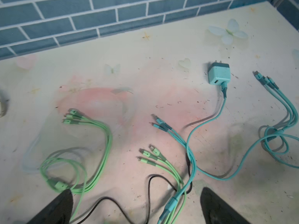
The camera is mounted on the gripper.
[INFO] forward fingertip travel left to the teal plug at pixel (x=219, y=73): 25.9 centimetres
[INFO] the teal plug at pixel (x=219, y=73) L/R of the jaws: right
